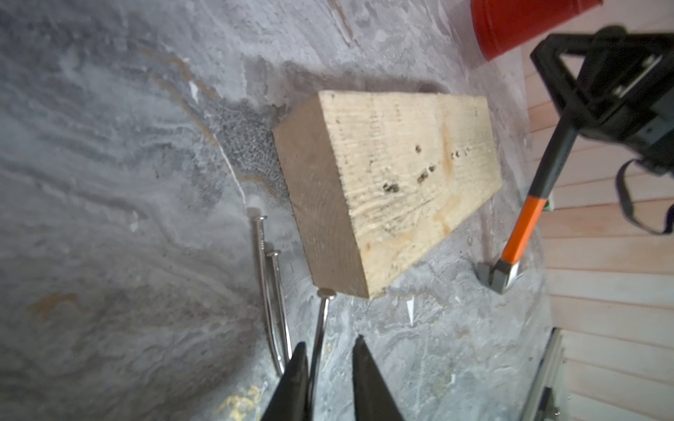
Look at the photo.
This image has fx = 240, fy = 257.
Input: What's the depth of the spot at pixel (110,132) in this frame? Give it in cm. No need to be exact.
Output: 8
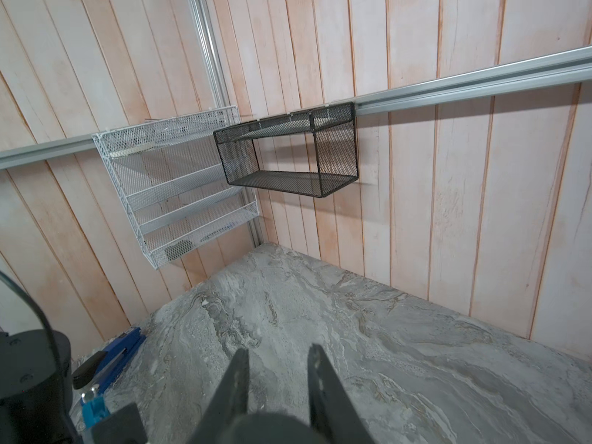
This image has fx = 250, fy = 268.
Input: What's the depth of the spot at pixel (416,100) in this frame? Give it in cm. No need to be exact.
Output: 38
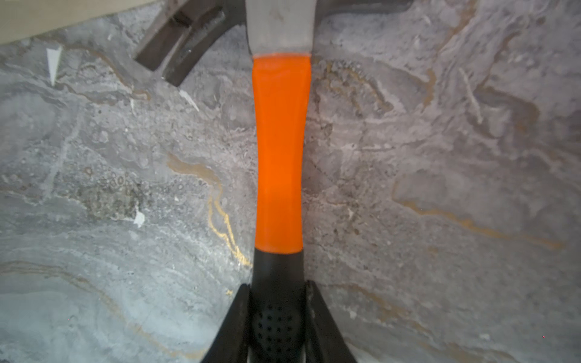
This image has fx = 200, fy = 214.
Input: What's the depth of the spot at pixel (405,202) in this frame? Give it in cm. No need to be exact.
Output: 9
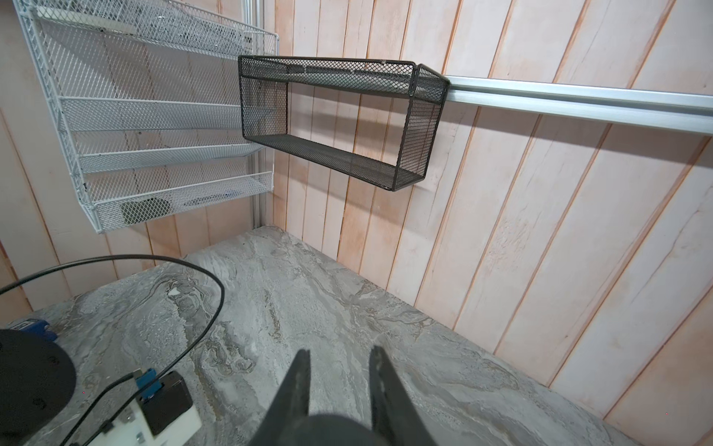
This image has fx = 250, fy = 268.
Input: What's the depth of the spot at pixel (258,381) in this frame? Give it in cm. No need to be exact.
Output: 35
